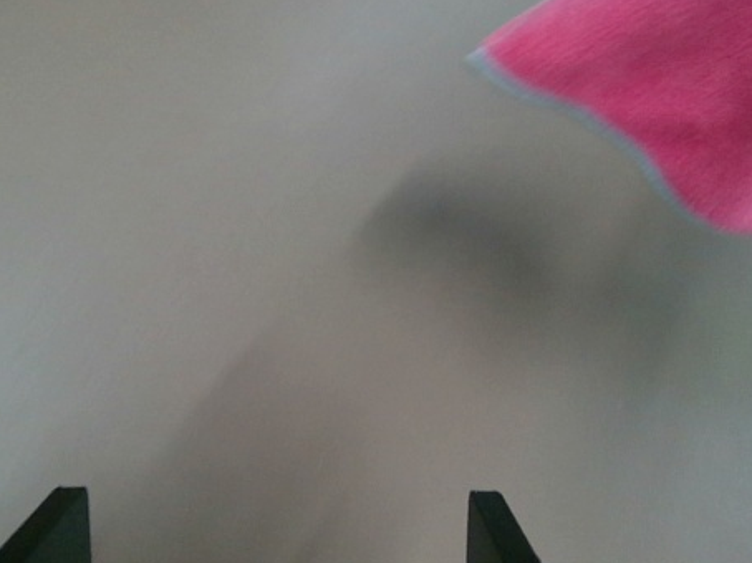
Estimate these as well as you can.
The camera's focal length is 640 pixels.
How far should the end effector advance along its axis to be level with the towel at [714, 90]? Tell me briefly.
About 9.5 cm.
Give the up/down error between the gripper's forward axis and the towel at [714, 90], measured in the wrist camera view. Tell me briefly.
Move 12.1 cm up.
Work out how far left or right the towel at [714, 90] is from the claw. Tell me briefly.
Roughly 16.4 cm to the right.
